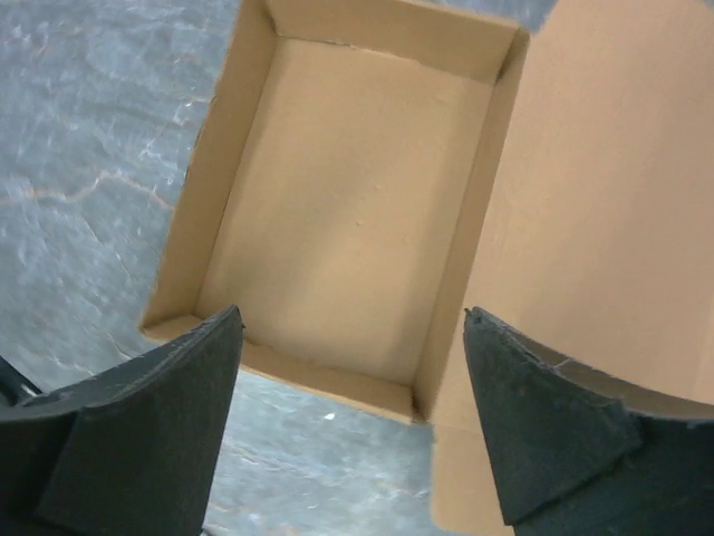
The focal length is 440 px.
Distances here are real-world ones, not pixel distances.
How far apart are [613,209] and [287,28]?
0.273 m

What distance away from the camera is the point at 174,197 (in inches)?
13.74

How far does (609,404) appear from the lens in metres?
0.069

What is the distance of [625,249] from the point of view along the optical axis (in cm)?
26.4

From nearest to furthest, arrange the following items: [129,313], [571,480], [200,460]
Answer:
1. [571,480]
2. [200,460]
3. [129,313]

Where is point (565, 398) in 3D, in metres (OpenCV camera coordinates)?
(0.038, 0.023, 0.078)

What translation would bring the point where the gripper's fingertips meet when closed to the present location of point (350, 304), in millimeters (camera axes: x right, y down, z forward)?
(-3, 9, 177)

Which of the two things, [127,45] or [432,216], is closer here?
[432,216]

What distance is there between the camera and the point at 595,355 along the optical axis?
25.9 centimetres

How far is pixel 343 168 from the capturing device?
1.108 feet

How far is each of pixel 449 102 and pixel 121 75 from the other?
27.4cm

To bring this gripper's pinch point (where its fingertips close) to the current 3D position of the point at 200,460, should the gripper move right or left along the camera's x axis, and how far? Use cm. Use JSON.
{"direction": "left", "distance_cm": 3.7}

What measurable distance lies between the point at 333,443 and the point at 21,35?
0.435 metres

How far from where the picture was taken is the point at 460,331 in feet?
0.854

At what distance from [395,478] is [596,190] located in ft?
0.778

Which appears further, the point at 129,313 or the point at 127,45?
the point at 127,45

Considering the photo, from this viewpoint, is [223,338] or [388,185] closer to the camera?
[223,338]

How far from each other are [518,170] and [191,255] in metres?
0.228

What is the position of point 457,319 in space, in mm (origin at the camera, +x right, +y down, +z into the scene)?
(61, 30, 261)

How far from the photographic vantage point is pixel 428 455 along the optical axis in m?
0.312

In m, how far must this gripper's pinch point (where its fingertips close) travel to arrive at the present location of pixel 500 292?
0.145

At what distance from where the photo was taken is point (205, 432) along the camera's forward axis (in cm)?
11.1

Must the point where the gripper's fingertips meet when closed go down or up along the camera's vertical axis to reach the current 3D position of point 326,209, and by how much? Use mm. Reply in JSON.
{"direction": "up", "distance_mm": 63}

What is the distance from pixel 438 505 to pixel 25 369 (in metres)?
0.334

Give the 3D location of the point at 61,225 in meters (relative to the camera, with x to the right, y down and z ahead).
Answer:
(-0.243, -0.037, 0.356)

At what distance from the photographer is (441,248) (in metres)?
0.325

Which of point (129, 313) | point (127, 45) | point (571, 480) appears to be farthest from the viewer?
point (127, 45)
